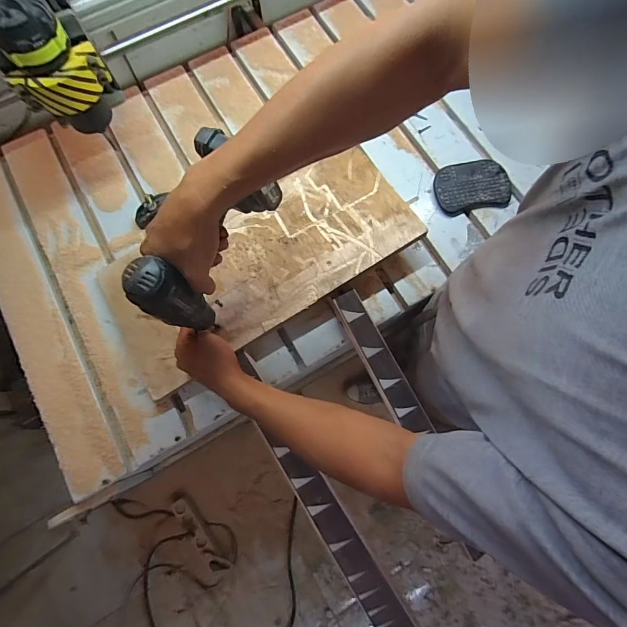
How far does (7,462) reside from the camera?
1.311 m

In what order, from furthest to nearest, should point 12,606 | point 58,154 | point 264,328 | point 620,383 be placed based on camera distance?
1. point 12,606
2. point 58,154
3. point 264,328
4. point 620,383

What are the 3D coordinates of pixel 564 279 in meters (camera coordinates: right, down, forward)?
(0.167, -0.023, 0.234)

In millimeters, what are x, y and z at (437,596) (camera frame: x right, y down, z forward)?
(416, 946, 1181)

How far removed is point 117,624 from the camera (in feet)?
3.819

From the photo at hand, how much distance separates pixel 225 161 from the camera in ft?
1.023

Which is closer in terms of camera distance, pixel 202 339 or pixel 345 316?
pixel 202 339

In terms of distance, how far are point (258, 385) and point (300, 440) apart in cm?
9.8

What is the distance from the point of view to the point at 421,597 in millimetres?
1172

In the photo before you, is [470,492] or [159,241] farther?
[159,241]

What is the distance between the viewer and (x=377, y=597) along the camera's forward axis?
0.530 m

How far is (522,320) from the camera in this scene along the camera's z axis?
0.864ft

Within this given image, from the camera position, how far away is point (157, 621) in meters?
1.169

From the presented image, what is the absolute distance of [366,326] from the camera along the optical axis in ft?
1.917

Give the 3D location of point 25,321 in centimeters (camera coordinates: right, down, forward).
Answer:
(-49.5, 1.4, 60.5)

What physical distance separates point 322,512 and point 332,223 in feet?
1.518

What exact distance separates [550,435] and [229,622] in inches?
55.25

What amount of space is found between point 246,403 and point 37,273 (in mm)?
487

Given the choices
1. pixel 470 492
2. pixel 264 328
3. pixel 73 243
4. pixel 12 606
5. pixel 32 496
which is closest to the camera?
pixel 470 492

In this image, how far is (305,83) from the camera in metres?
0.278

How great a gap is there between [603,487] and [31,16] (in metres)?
0.665

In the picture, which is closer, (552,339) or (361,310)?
(552,339)

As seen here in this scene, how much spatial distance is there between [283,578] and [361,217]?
4.056 feet
